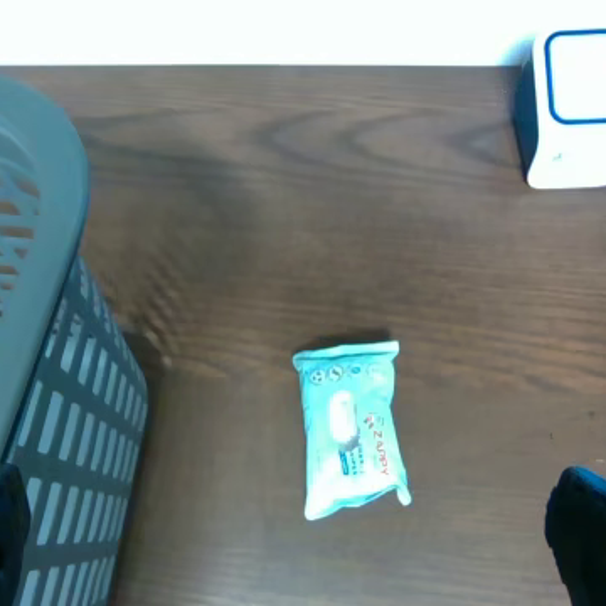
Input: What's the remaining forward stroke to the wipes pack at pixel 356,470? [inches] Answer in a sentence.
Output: Measured along the approach axis, the fingertips are short of the wipes pack at pixel 356,470 by 9.0 in.
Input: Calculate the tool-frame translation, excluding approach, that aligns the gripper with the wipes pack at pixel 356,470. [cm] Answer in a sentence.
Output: To line the gripper up with the wipes pack at pixel 356,470 in its own frame, it should move 5.3 cm to the right and 20.7 cm down.
